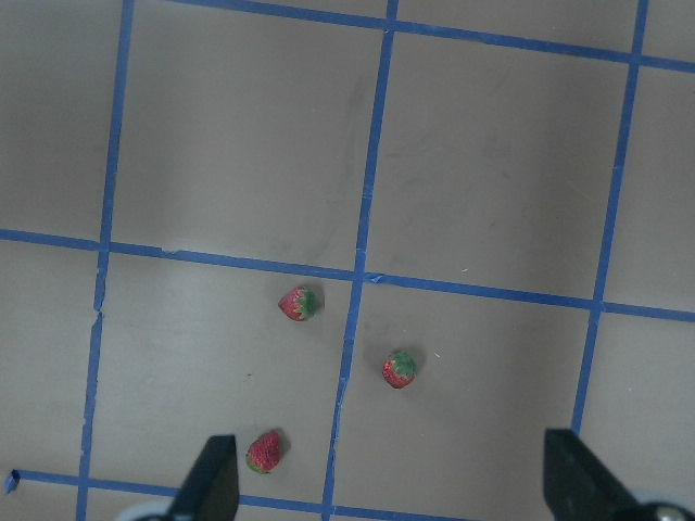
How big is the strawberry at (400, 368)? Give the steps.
Real span ~ 3.1 cm
Opposite edges: (387, 381), (411, 358)
Span in the image = sqrt((411 - 387)**2 + (381 - 358)**2) = 33 px
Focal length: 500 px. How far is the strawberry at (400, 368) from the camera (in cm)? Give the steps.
Distance from the camera = focal length * real span / span in the image = 500 * 3.1 / 33 = 47.0 cm
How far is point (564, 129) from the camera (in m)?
0.48
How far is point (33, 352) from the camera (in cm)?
48.6
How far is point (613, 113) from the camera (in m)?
0.48
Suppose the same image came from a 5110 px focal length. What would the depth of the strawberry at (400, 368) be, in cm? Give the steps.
Distance from the camera = focal length * real span / span in the image = 5110 * 3.1 / 33 = 480.0 cm
